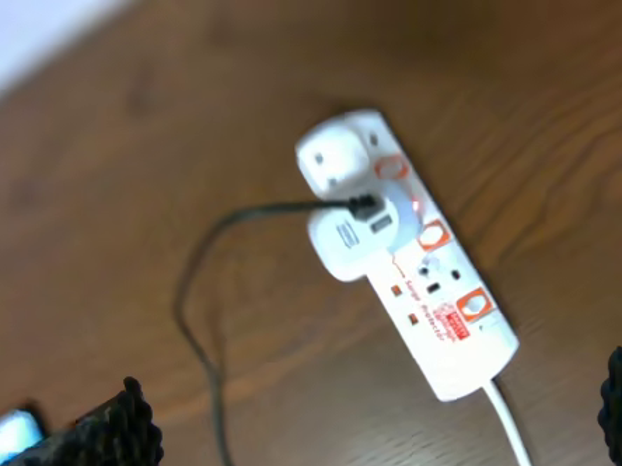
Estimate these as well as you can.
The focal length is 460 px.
Q1. left/right distance from the fingertips to the power strip @ (433, 293)
A1. 4.6 cm to the right

Q2. Give the depth of the phone @ (13, 433) relative to the camera.
A2. approx. 37.8 cm

Q3. lateral/vertical alignment correction for the phone @ (13, 433)
A3. 29.5 cm to the left, 22.6 cm down

Q4. Find the depth of the power strip @ (433, 293).
A4. approx. 30.9 cm

